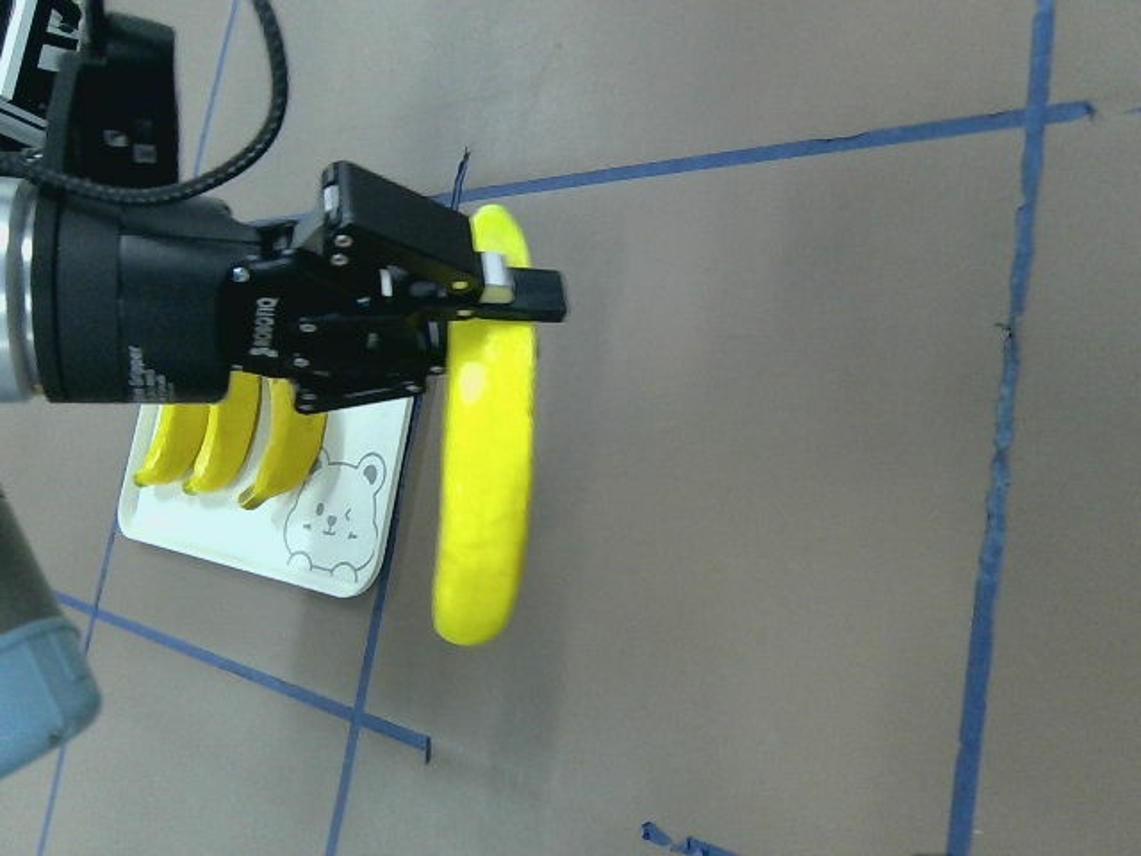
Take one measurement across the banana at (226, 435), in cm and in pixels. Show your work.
Actual size ~ 3.9 cm
Opposite edges: (205, 429), (249, 443)
Size in pixels = sqrt((249 - 205)**2 + (443 - 429)**2) = 46 px
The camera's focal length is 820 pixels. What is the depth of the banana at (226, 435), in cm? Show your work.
Distance from the camera = focal length * actual size / size in pixels = 820 * 3.9 / 46 = 69.5 cm
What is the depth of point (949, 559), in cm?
39.8
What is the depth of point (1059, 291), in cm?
39.2
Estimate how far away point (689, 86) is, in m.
0.539
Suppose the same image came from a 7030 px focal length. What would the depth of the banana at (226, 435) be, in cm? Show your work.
Distance from the camera = focal length * actual size / size in pixels = 7030 * 3.9 / 46 = 596.0 cm
